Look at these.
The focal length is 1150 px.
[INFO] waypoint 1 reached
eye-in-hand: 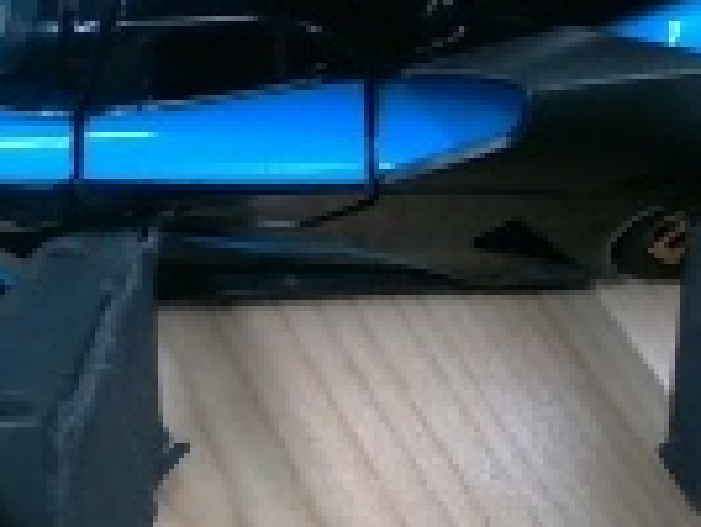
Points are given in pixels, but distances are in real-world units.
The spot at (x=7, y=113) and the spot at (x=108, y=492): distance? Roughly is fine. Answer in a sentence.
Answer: From the spot at (x=7, y=113) to the spot at (x=108, y=492) it is 30 millimeters.
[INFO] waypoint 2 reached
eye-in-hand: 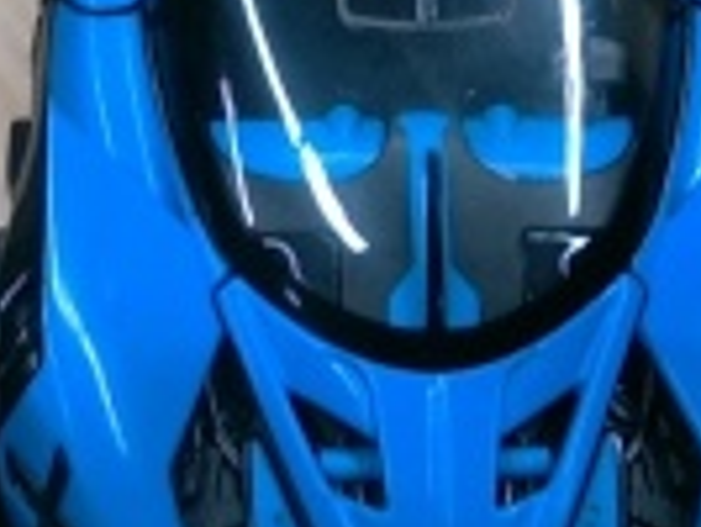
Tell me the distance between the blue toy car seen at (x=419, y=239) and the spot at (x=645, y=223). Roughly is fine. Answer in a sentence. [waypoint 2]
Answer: The spot at (x=645, y=223) lies at a distance from the blue toy car seen at (x=419, y=239) of about 15 millimeters.
